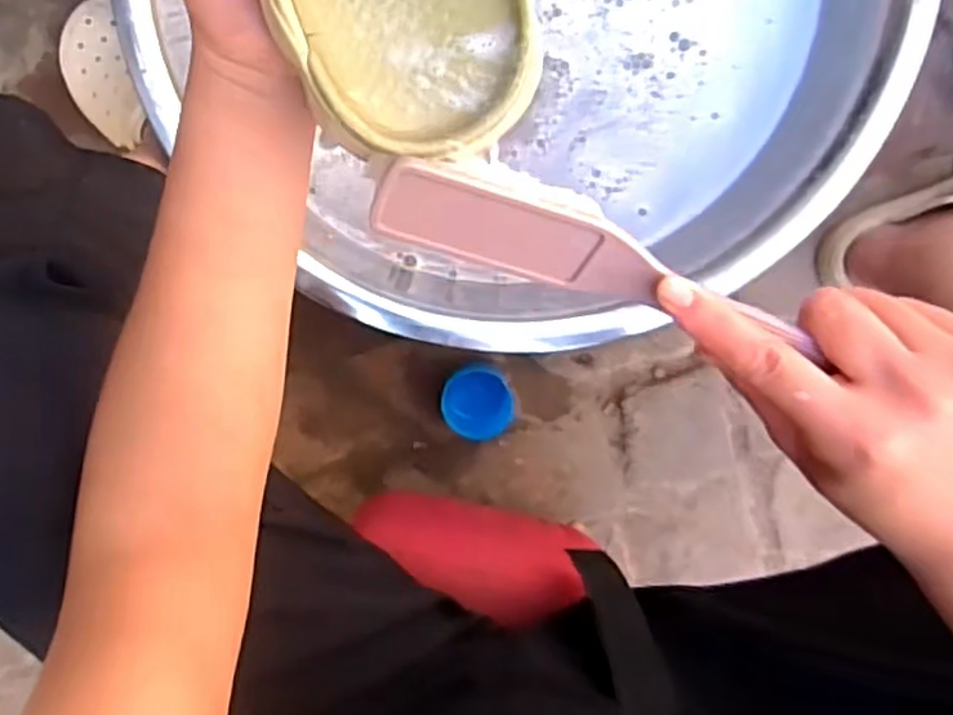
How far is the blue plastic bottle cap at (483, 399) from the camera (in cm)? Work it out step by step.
Edge pixels: (478, 363), (478, 444)
Physical size ≈ 7.7 cm
Size in pixels = 444 - 363 = 81 px
Focal length ≈ 810 px
Depth = focal length × physical size / size in pixels = 810 × 7.7 / 81 = 77.0 cm
